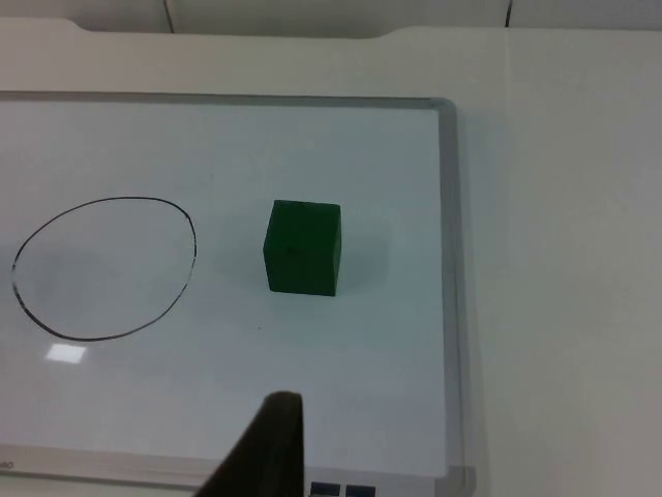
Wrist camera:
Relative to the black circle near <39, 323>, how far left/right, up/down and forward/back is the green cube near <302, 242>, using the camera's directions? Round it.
19 centimetres right, then 6 centimetres up, then 3 centimetres back.

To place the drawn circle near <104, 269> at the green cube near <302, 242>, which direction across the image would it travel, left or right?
Right.

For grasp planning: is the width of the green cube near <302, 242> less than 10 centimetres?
Yes.

